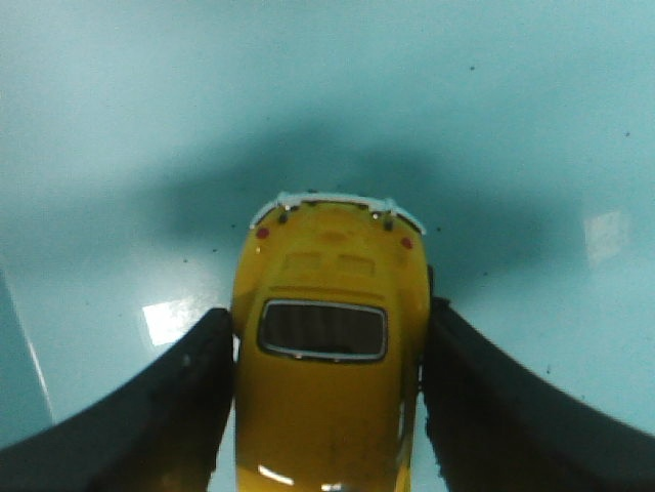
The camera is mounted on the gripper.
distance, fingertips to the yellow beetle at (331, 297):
2.3 cm
